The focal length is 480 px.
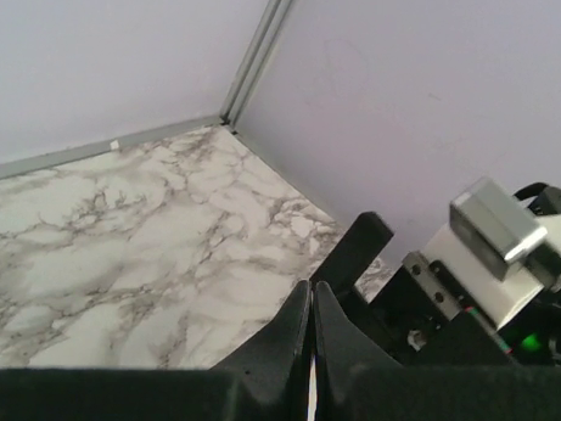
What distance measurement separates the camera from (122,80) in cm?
72.0

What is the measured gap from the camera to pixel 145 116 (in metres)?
0.82

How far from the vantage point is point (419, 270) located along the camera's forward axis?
0.27 meters

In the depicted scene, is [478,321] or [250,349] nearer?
[250,349]

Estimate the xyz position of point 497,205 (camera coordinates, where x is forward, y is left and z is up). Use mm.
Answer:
(211, -99, 3)

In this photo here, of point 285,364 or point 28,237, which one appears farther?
point 28,237

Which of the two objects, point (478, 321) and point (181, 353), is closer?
point (478, 321)

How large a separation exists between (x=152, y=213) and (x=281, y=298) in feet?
0.70

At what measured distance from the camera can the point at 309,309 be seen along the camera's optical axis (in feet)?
0.40

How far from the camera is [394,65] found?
2.602 feet

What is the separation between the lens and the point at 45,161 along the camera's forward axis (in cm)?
66.6

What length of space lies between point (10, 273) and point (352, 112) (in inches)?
23.25

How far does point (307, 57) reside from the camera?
2.874 ft

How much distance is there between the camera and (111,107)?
739 mm

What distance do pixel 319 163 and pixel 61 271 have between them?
527 millimetres

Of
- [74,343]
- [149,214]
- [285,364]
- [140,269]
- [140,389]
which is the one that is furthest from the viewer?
[149,214]

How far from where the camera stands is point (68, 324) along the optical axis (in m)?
0.50

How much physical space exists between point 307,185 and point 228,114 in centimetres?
21.7

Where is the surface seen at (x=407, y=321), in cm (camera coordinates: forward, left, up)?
(27.7, -7.6, -6.6)

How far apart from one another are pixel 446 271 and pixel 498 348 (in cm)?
5.0

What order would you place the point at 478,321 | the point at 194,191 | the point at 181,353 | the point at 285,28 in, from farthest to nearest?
the point at 285,28, the point at 194,191, the point at 181,353, the point at 478,321

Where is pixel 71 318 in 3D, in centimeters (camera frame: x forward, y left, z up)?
(50.4, 21.5, -11.2)

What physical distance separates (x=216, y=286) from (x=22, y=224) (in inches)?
9.18
